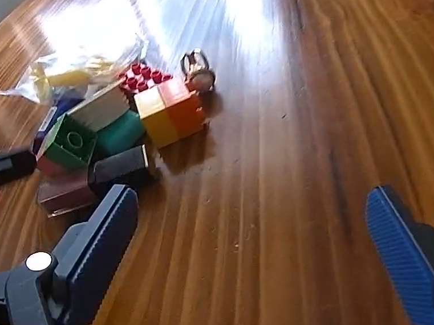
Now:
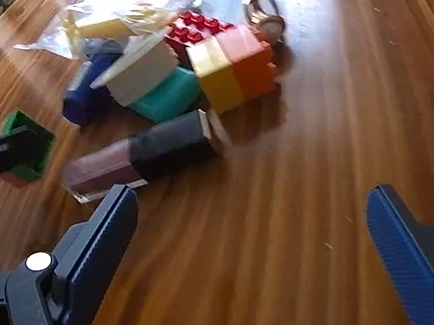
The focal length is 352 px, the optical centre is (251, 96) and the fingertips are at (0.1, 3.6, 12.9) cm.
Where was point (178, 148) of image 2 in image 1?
[126, 174]
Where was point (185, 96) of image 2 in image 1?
[131, 134]
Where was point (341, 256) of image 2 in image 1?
[246, 268]
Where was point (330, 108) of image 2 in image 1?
[245, 145]
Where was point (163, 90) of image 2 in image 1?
[114, 128]
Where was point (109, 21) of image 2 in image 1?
[72, 72]
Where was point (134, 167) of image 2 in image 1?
[91, 188]
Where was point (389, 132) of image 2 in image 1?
[289, 164]
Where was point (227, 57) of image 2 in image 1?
[164, 103]
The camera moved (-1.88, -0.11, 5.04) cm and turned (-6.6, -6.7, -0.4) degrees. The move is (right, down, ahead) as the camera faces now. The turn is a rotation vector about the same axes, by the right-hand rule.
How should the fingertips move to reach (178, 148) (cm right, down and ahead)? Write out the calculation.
Match in image 1: (126, 174)
Lens distortion: too large to triangulate
Depth ≈ 16.7 cm
Right of the camera = (x - centre x) * depth / focal length = (178 - 251) * 16.7 / 352 = -3.5 cm
Down from the camera = (y - centre y) * depth / focal length = (148 - 96) * 16.7 / 352 = 2.5 cm
From the fingertips = (right, down, depth) - fingertips = (-3.5, 2.5, 16.7) - (0.1, 3.6, 12.9) = (-3.6, -1.1, 3.8) cm
Between the fingers? no
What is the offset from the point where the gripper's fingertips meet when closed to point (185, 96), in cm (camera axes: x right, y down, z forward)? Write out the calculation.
Match in image 1: (131, 134)
Lens distortion: small
Corrected for the turn = (131, 134) rotated by (6.6, 6.7, 0.4) degrees = (176, 92)
Shift in x = 176 - 185 = -9 px, too small to triangulate
Depth ≈ 20.6 cm
Right of the camera = (x - centre x) * depth / focal length = (185 - 251) * 20.6 / 352 = -3.9 cm
Down from the camera = (y - centre y) * depth / focal length = (96 - 96) * 20.6 / 352 = 0.0 cm
From the fingertips = (right, down, depth) - fingertips = (-3.9, 0.0, 20.6) - (0.1, 3.6, 12.9) = (-4.0, -3.6, 7.7) cm
Between the fingers? no
